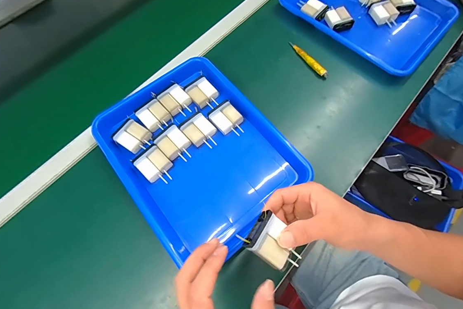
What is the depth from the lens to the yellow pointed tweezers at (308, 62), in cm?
51.5
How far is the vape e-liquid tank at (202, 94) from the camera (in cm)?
45.4
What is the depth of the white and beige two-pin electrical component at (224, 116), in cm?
43.6
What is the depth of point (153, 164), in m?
0.40
